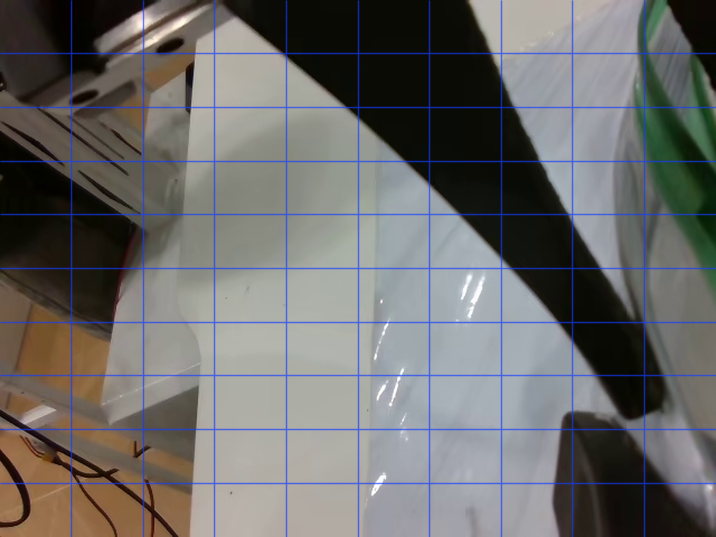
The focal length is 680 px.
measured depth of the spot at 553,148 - 30.6 cm
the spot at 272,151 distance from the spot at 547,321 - 23.3 cm
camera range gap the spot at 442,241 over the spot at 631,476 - 22.0 cm
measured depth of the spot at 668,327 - 22.1 cm
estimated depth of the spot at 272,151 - 44.0 cm
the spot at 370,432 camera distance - 29.8 cm
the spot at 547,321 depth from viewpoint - 27.2 cm
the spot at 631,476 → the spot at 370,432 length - 20.3 cm
